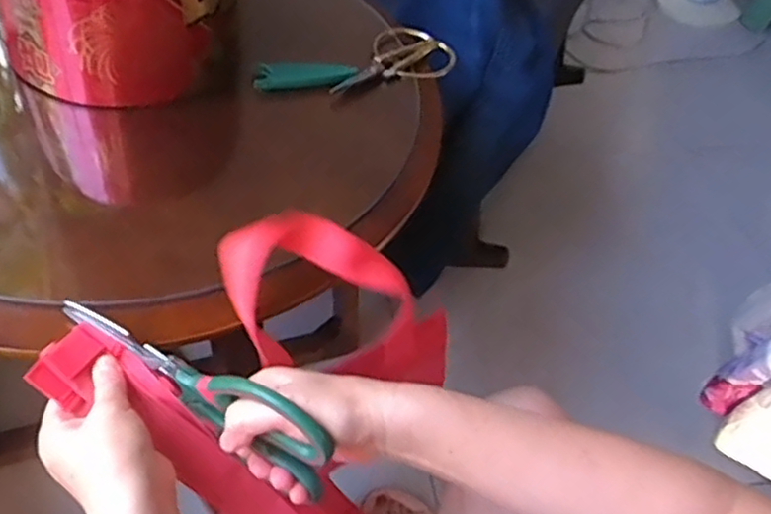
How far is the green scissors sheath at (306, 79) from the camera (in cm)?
62.7
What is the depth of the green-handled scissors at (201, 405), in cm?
41.4
